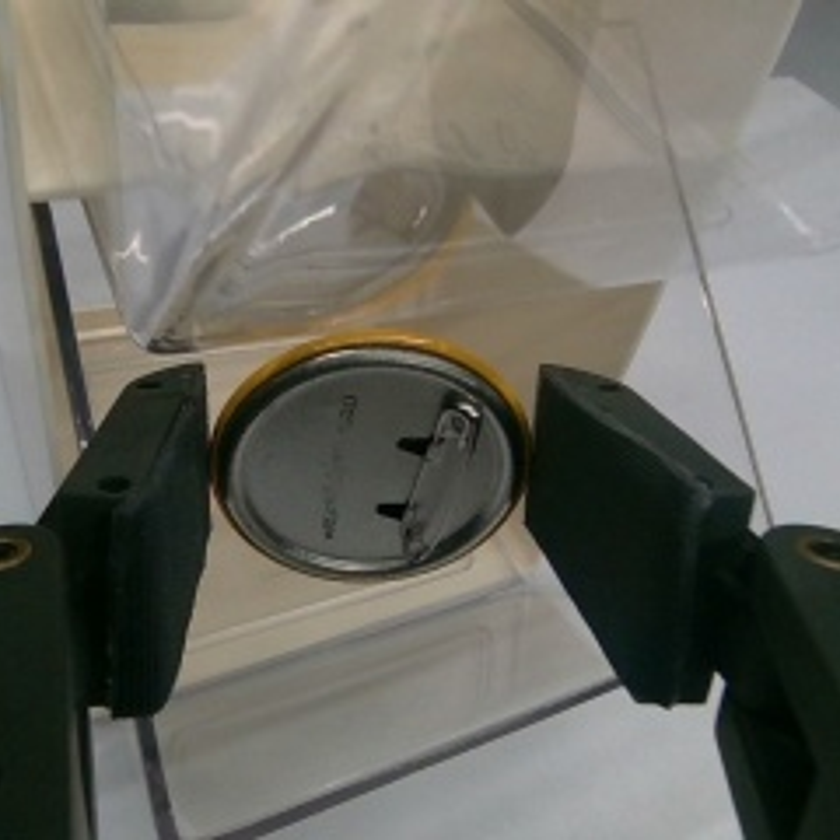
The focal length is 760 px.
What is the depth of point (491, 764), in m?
0.197
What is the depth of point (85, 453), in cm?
8.6
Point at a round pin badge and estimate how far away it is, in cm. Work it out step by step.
Location: (376, 460)
Opposite edges: (218, 462), (523, 462)
Size in the image = 523 - 218 = 305 px
Real size ~ 4.3 cm
Distance = focal length * real size / size in the image = 760 * 4.3 / 305 = 10.7 cm
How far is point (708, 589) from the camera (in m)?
0.078
